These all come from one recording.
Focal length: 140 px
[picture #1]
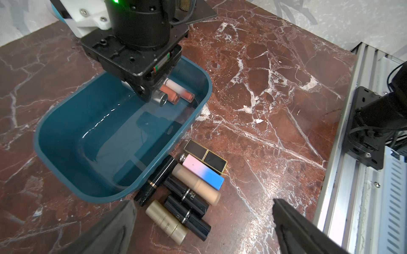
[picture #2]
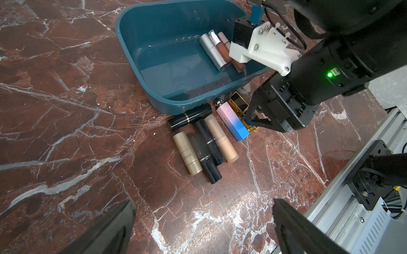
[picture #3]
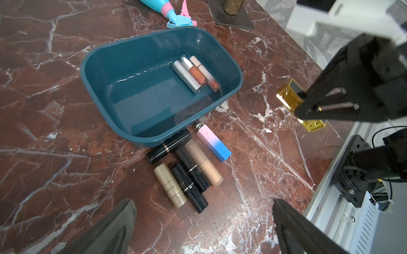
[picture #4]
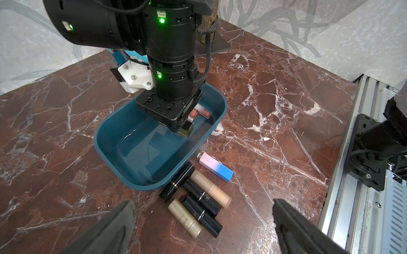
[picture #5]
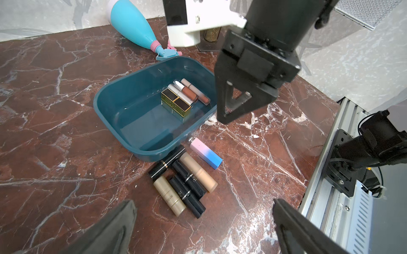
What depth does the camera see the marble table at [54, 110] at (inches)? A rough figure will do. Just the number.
11
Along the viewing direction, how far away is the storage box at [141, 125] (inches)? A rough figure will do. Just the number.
12
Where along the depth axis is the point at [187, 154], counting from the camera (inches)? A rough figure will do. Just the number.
11
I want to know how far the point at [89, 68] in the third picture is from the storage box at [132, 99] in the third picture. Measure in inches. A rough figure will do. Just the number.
3
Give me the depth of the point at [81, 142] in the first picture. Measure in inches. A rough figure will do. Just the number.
10
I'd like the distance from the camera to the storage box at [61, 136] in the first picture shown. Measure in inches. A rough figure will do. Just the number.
9
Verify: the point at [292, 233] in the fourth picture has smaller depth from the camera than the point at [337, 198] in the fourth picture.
yes
